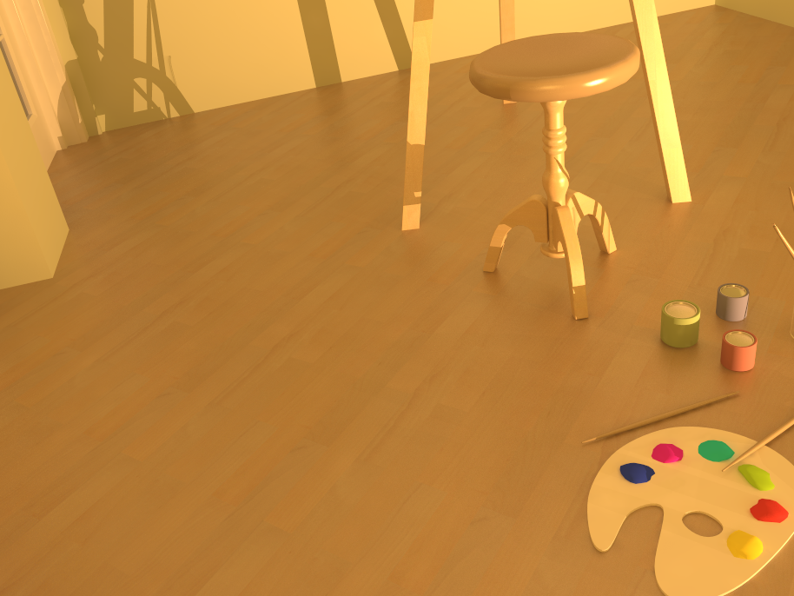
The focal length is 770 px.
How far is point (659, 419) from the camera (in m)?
1.409
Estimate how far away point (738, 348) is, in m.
1.469
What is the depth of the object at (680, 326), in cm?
158.8
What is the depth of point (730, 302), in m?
1.605
